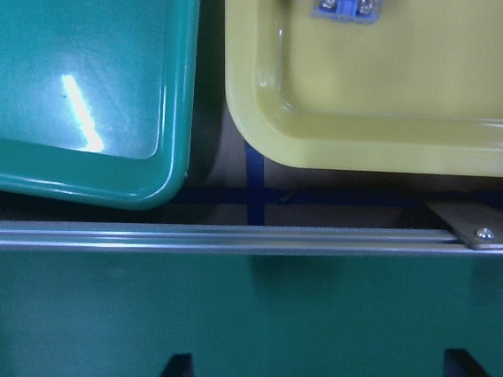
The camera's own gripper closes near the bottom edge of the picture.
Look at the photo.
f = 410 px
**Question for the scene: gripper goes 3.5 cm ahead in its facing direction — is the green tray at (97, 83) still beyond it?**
Yes.

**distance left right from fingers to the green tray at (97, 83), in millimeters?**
Maybe 109 mm left.

